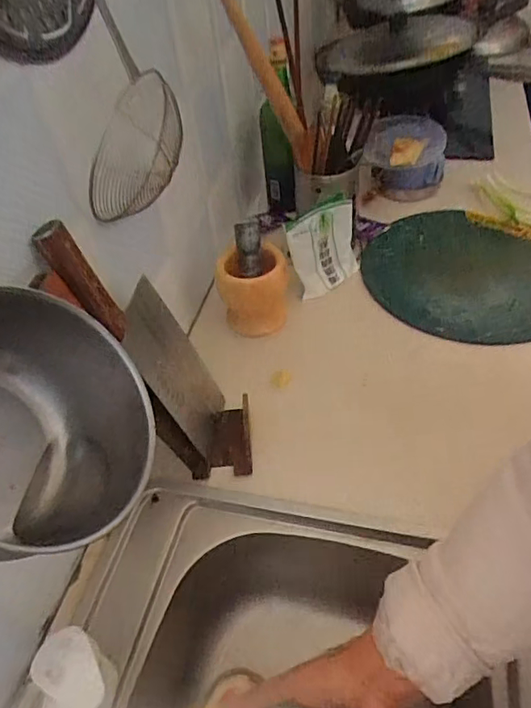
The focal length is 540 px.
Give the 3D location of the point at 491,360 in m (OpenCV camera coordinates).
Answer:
(0.379, 0.010, 0.901)

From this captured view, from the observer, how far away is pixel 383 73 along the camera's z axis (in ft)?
2.94

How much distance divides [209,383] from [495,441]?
1.906 ft

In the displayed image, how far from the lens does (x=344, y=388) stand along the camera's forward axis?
913 mm

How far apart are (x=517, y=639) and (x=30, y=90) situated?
1.826 feet

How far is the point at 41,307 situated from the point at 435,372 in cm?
70.9

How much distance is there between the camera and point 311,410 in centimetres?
92.5

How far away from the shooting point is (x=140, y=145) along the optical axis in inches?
19.39

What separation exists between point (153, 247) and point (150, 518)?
0.40 m

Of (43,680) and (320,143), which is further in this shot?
(320,143)

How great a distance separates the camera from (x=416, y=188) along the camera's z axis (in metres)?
0.99

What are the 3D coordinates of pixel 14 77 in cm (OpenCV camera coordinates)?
(-19.7, -21.7, 42.2)

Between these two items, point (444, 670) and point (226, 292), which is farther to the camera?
point (226, 292)

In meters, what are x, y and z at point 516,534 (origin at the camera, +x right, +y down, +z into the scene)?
(0.172, 0.124, 0.369)

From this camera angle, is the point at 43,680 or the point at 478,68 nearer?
the point at 43,680

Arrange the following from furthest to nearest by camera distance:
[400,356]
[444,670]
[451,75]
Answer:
[451,75] → [400,356] → [444,670]

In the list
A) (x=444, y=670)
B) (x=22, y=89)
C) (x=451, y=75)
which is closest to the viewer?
(x=444, y=670)

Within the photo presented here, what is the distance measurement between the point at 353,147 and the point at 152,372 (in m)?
0.43

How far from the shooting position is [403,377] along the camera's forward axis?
3.006 ft

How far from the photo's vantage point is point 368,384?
3.008 ft

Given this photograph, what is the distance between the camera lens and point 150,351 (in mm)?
550

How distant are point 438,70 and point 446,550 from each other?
3.008 ft

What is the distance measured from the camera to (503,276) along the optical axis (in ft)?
2.67
